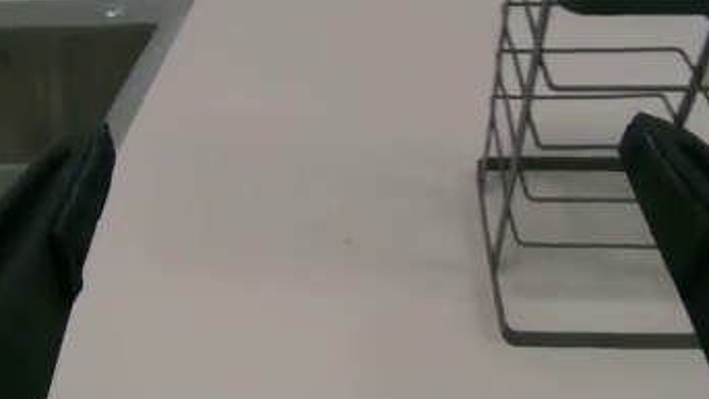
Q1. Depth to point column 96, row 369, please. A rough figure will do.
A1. 35 cm or so.

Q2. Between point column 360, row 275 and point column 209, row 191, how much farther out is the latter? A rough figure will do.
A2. Around 6 cm deeper.

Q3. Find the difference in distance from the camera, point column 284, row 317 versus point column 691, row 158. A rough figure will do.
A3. Around 26 cm deeper.

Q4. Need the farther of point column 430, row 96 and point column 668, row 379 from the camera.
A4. Point column 430, row 96 is farther.

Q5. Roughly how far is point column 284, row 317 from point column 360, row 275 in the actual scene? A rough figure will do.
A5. ~5 cm

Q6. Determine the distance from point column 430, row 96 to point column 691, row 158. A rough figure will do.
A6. About 43 cm, straight-line.

